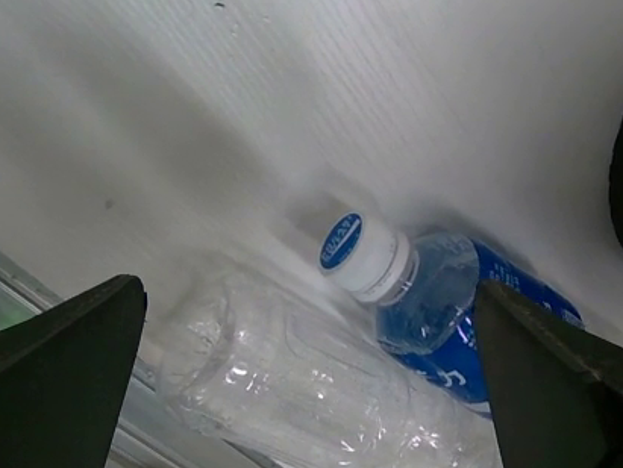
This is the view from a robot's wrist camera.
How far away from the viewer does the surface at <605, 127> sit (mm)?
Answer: Roughly 255 millimetres
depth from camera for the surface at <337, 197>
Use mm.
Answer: Roughly 250 millimetres
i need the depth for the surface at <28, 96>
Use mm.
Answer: Roughly 212 millimetres
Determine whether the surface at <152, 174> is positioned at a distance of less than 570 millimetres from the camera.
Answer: Yes
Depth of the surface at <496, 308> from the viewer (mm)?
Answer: Roughly 129 millimetres
